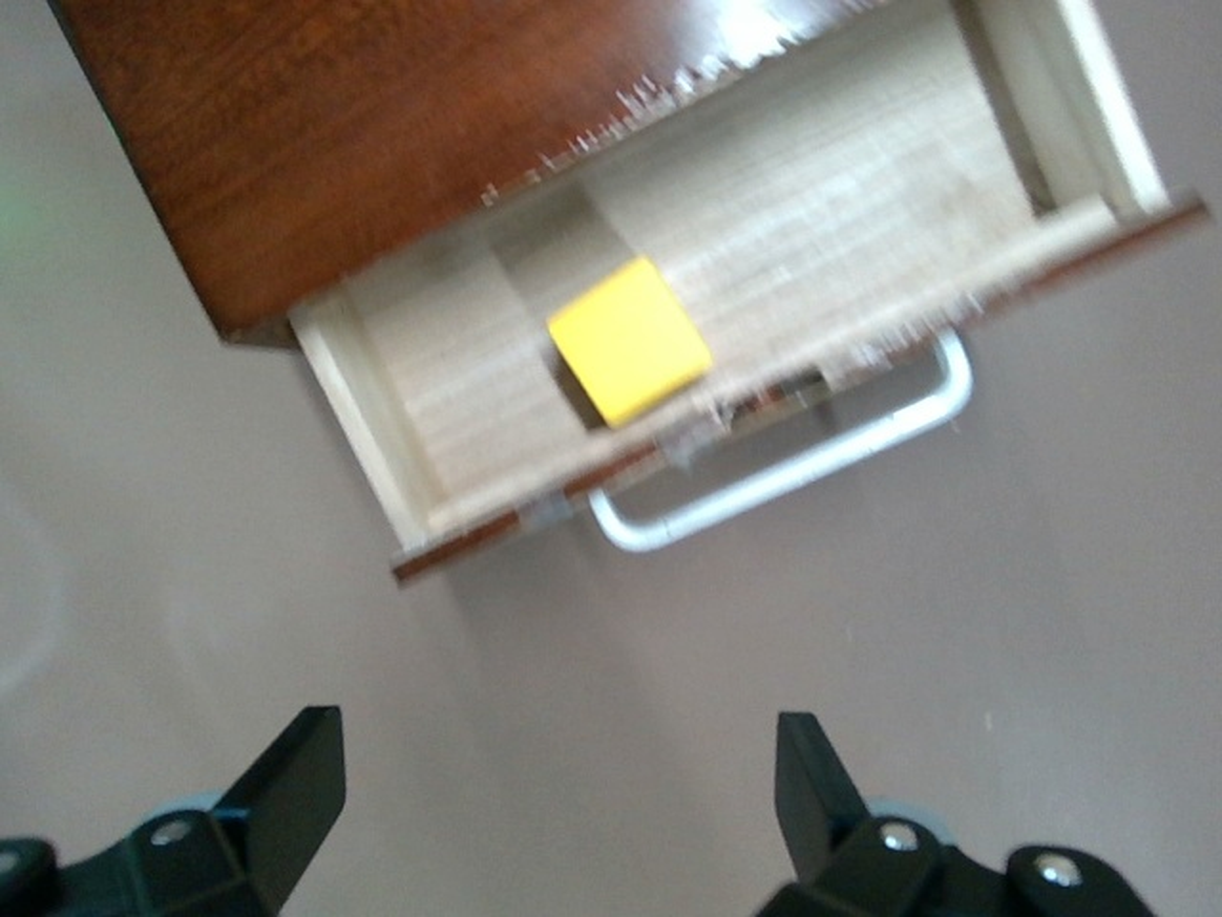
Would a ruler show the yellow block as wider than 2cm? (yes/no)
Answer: yes
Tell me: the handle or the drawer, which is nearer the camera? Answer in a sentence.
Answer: The closer one is the drawer.
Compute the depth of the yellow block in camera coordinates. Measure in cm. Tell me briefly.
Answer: Somewhere near 28.9cm.
